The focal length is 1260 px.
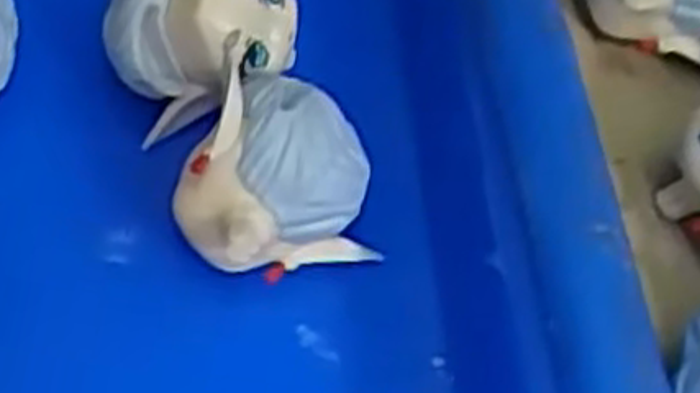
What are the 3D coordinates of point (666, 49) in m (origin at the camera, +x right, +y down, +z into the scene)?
(0.050, -0.023, 0.205)

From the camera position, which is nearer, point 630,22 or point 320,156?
point 320,156

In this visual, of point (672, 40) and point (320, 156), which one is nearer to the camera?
point (320, 156)

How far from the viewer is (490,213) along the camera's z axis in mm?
194

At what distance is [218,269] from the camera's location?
0.18 metres

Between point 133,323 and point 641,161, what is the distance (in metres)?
0.08

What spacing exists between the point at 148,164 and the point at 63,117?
17 millimetres

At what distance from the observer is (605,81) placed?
20.5cm

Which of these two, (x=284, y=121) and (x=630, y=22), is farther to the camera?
(x=630, y=22)

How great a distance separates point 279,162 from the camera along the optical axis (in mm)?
173

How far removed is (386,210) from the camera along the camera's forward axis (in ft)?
0.61

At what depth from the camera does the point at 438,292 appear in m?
0.19

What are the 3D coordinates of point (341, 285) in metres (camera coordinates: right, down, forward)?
(-0.001, 0.013, 0.186)

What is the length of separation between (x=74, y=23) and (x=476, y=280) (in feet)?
0.26

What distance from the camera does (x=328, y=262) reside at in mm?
185

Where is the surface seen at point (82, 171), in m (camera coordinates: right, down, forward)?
(-0.042, -0.004, 0.196)

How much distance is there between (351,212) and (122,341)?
0.04 m

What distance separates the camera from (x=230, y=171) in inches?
6.78

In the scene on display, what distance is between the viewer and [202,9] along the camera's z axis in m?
0.18

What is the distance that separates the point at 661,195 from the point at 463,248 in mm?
31
